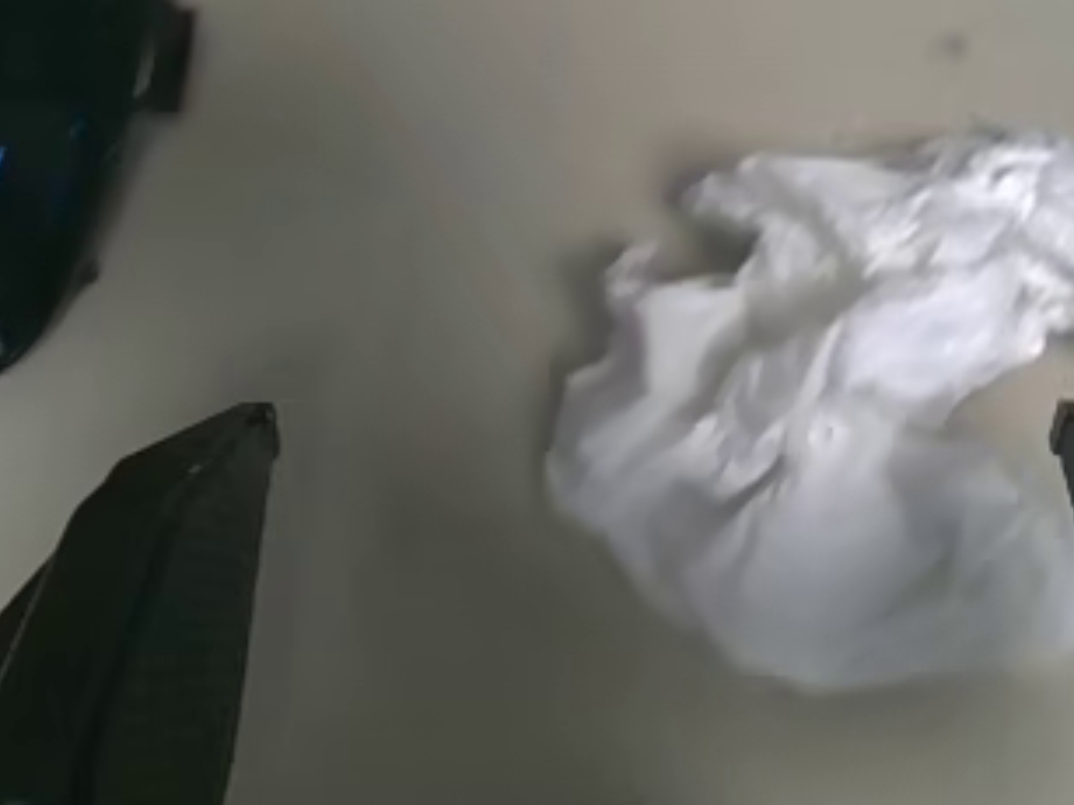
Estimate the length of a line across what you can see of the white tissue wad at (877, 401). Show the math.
Actual span ≈ 6.6 cm
Opposite edges: (723, 653), (1039, 137)
Span in the image = sqrt((1039 - 723)^2 + (653 - 137)^2) = 605 px
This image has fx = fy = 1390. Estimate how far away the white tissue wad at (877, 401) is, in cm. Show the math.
Depth = focal length * actual span / span in the image = 1390 * 6.6 / 605 = 15.2 cm
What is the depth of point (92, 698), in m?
0.086
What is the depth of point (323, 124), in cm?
17.8
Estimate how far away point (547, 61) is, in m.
0.178
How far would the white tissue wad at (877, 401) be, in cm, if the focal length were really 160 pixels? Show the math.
Depth = focal length * actual span / span in the image = 160 * 6.6 / 605 = 1.7 cm
